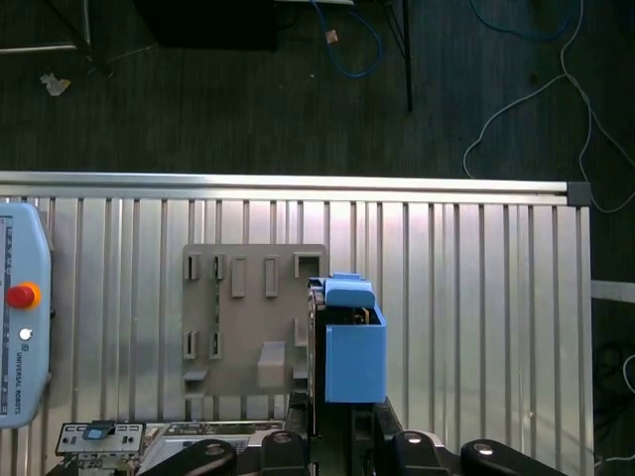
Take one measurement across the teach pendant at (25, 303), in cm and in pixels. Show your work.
Physical size ≈ 29.0 cm
Edges: (25, 203), (25, 424)
Size in pixels = 424 − 203 = 221 px
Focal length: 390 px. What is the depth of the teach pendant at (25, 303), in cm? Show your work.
Depth = focal length × physical size ÷ size in pixels = 390 × 29.0 ÷ 221 = 51.2 cm
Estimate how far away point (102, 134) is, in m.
1.362
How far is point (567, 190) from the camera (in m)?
0.611
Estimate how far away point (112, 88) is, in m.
1.374
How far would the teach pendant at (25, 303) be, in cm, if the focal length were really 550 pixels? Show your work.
Depth = focal length × physical size ÷ size in pixels = 550 × 29.0 ÷ 221 = 72.2 cm
